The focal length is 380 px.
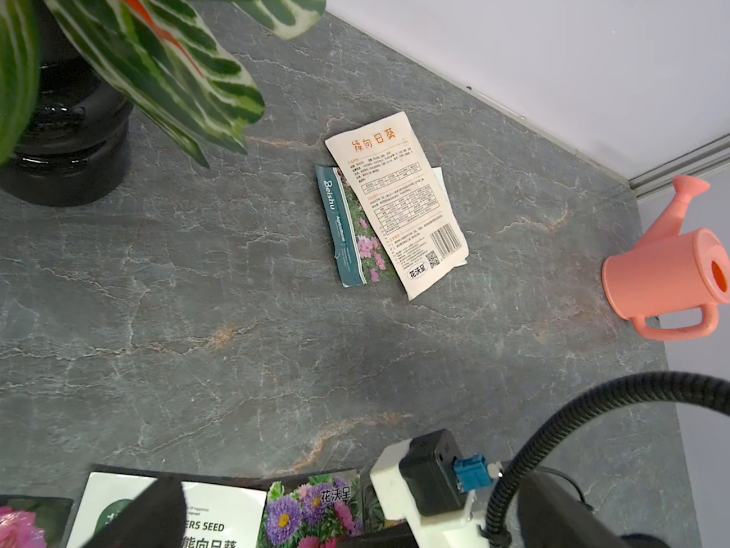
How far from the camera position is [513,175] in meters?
0.54

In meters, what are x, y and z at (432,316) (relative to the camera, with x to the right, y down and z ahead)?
(0.070, 0.042, 0.401)

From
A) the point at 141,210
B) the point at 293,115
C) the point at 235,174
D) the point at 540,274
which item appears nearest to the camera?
the point at 141,210

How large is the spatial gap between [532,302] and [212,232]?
39.0 cm

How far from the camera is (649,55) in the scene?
20.41 inches

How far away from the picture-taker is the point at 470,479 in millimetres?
221

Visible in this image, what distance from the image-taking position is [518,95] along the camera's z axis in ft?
1.86

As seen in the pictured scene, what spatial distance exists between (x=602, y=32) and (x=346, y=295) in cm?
44.5

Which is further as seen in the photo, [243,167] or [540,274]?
[540,274]

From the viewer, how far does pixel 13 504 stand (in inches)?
7.98

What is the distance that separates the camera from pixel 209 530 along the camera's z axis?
249mm

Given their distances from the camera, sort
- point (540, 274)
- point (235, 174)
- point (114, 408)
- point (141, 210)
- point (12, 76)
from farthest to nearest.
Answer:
point (540, 274) > point (235, 174) > point (141, 210) > point (114, 408) > point (12, 76)

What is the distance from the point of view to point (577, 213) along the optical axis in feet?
1.98

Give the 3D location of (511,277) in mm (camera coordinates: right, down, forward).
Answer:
(181, 5, 483)

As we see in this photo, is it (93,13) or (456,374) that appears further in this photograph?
(456,374)

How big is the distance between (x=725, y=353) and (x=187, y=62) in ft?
2.66

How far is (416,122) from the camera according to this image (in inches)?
18.45

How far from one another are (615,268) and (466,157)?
0.28 metres

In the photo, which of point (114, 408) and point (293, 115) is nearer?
point (114, 408)

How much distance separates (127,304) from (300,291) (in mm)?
133

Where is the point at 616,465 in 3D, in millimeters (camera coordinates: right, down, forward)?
(319, 229, 497)

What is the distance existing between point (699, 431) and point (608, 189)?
1.235 ft

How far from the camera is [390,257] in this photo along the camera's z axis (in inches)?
14.89
